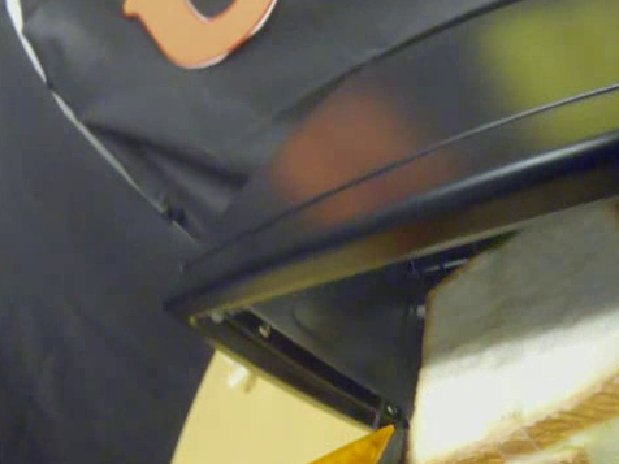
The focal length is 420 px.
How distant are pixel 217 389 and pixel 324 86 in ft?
1.568

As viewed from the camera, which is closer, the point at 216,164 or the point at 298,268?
the point at 298,268

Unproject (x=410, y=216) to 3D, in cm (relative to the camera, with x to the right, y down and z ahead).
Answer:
(2.0, -0.4, 8.3)

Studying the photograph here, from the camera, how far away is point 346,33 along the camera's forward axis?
0.522 m

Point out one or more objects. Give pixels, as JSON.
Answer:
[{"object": "sandwich", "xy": [559, 356]}]

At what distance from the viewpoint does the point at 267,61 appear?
0.593 metres

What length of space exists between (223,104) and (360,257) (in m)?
0.641

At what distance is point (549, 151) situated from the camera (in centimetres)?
6.5

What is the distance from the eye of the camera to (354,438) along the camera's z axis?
0.280 meters

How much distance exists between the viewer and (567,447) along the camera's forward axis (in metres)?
0.080

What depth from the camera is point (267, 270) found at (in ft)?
0.373

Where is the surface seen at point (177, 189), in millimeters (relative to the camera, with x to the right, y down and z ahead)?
(-276, -99, 811)

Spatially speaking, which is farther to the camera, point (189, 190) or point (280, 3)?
point (189, 190)

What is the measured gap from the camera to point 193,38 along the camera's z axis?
618 millimetres

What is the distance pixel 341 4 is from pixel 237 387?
0.560 metres

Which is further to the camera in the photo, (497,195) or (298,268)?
(298,268)

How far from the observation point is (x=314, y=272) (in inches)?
4.16

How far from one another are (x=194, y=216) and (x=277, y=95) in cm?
34.3
